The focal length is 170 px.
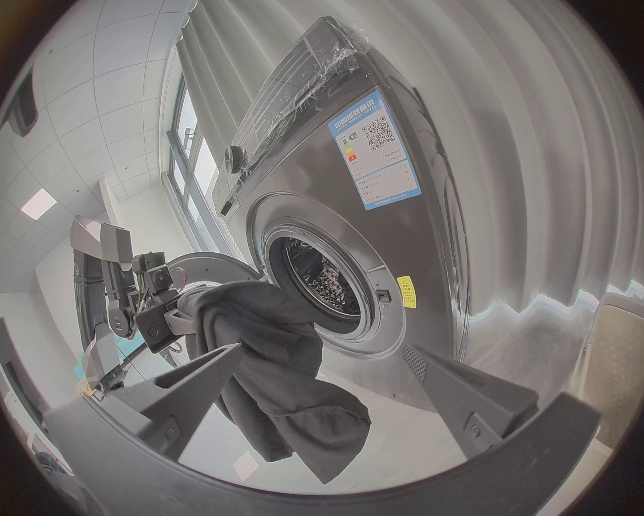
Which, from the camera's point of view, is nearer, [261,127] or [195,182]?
[261,127]

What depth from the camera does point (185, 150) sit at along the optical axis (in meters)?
1.972

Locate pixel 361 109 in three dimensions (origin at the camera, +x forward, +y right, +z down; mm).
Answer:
(136, 39, -145)

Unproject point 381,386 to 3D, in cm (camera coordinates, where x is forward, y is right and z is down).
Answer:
(43.6, 18.0, 38.8)

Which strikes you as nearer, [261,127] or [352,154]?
[352,154]

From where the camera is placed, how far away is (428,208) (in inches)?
5.96

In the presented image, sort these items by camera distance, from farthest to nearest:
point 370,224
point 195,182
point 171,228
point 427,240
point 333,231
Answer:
point 171,228
point 195,182
point 333,231
point 370,224
point 427,240

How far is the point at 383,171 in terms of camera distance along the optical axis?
16.0 centimetres

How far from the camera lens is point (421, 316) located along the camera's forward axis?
0.221m

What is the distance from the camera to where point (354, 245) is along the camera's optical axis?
0.246 m

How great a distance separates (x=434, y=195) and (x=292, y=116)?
18.7cm

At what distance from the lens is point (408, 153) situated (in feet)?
0.449

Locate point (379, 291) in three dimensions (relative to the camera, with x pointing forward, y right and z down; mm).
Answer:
(260, 89, 52)

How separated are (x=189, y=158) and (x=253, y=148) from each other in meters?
2.686

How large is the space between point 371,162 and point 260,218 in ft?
0.935

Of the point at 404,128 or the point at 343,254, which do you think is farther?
the point at 343,254

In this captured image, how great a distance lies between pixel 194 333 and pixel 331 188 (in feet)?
0.741

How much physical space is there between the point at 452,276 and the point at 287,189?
10.29 inches

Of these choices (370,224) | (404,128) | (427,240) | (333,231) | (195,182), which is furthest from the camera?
(195,182)

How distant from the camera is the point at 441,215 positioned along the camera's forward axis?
157 mm

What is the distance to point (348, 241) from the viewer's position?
0.250m

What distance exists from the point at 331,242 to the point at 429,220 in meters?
0.155

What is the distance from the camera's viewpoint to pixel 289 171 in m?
0.238
